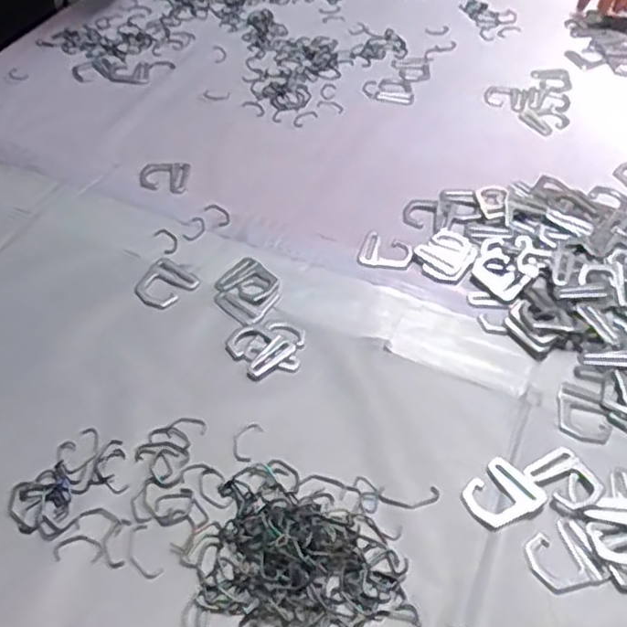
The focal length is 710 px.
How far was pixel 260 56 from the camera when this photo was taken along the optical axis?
37.28 inches

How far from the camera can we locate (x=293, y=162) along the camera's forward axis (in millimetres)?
792

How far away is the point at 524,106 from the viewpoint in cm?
89.4

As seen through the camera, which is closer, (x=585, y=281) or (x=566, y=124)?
(x=585, y=281)

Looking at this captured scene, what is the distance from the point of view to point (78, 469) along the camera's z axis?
1.707 ft

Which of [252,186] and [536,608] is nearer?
[536,608]

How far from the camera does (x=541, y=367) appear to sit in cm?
61.2

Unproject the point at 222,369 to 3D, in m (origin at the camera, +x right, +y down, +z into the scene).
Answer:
(-0.076, 0.047, 0.591)

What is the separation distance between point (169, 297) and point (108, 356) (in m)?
0.085

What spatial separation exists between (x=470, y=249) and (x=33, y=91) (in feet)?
1.877

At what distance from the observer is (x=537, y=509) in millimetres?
519

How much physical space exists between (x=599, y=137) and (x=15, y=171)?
67.0 cm

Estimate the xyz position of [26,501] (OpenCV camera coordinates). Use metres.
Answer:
(-0.207, 0.136, 0.500)

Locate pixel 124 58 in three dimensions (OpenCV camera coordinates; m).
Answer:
(-0.246, -0.332, 0.924)

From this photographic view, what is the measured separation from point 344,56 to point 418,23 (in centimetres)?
14.6

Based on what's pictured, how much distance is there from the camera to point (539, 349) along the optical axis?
62.0 centimetres

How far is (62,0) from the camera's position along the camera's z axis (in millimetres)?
1030

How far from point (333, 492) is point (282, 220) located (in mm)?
303

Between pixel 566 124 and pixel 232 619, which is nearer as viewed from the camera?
pixel 232 619

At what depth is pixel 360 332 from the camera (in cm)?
63.6

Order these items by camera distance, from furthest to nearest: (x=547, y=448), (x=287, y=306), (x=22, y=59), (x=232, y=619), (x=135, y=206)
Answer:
(x=22, y=59) > (x=135, y=206) > (x=287, y=306) > (x=547, y=448) > (x=232, y=619)

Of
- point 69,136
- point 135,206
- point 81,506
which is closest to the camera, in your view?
point 81,506

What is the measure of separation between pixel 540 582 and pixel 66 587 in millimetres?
321
